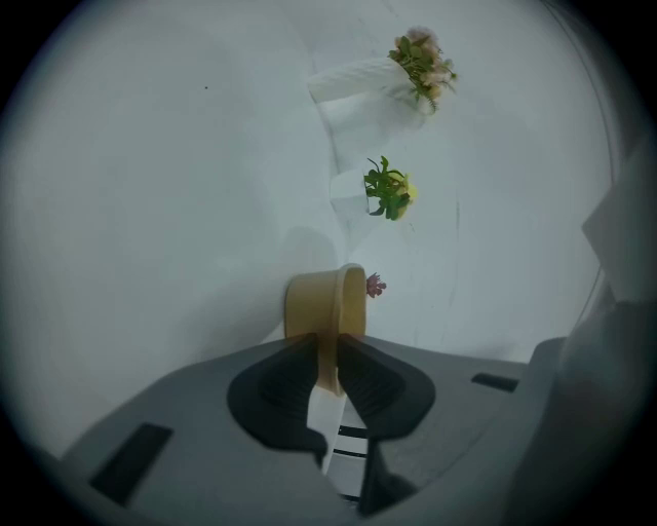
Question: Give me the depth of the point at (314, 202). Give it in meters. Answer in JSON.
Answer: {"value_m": 0.222}

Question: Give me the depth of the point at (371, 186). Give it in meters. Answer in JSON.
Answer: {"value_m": 0.263}

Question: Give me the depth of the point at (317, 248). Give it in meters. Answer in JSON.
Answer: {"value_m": 0.220}

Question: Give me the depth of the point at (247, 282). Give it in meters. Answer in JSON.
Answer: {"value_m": 0.097}

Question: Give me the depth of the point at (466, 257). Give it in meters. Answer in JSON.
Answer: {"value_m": 0.371}

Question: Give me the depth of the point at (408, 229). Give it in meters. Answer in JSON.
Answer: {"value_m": 0.399}

